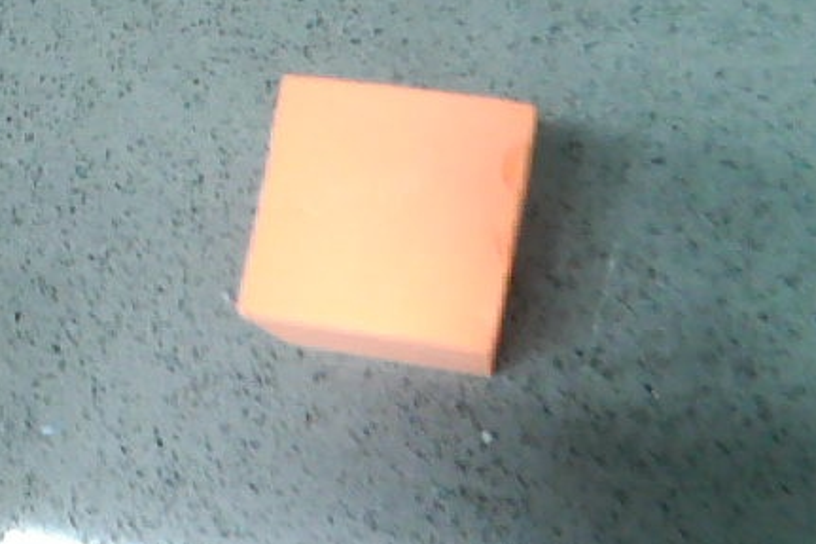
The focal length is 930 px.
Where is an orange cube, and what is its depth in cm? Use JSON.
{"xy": [392, 196], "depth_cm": 21.8}
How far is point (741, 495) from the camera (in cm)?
25.9
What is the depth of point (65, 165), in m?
0.29
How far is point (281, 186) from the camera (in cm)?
22.2
